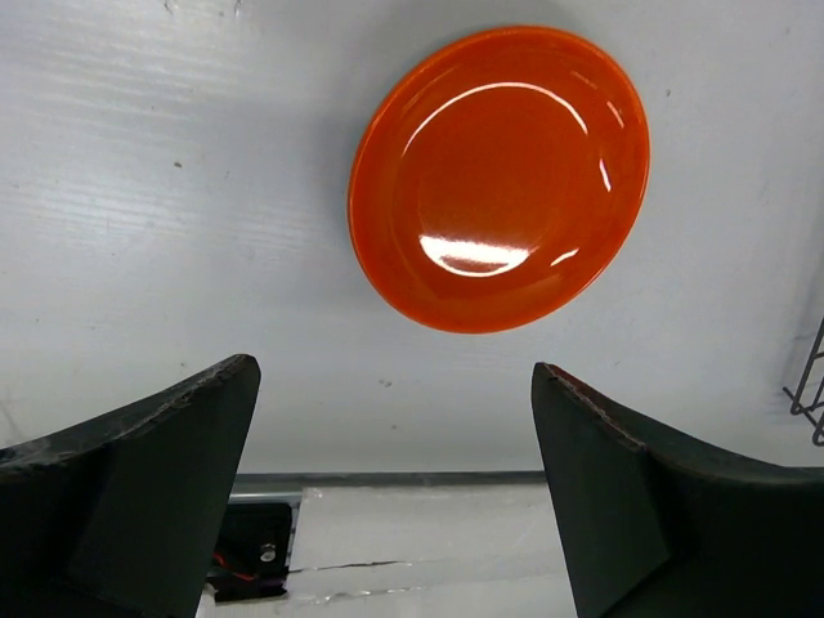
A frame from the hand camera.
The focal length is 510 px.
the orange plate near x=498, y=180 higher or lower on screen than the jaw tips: higher
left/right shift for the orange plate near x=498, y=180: 4.8 centimeters to the right
